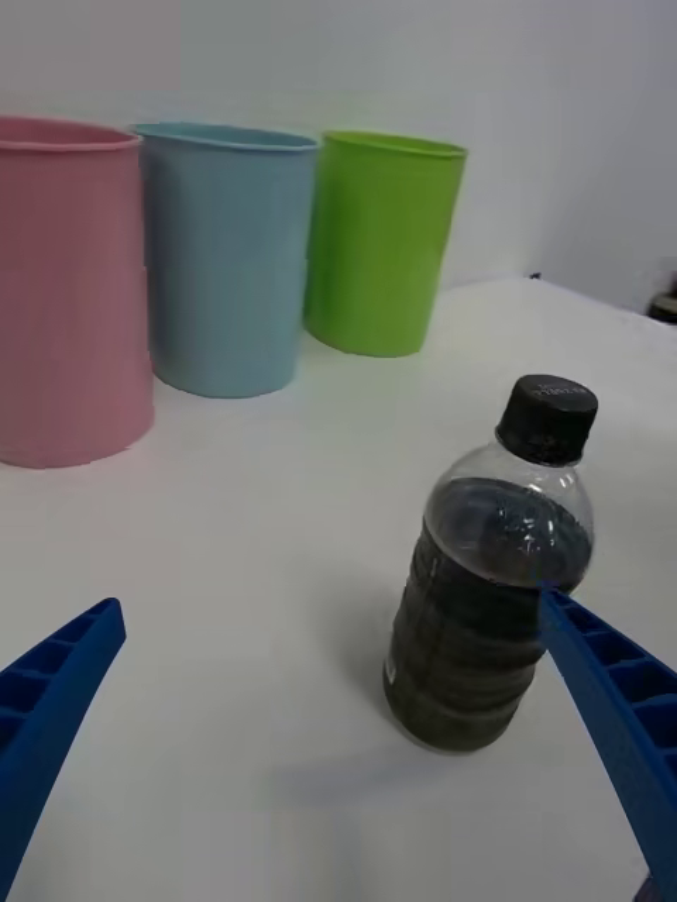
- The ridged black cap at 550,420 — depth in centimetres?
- 18.8cm
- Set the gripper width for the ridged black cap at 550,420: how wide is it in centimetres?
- 2.9cm
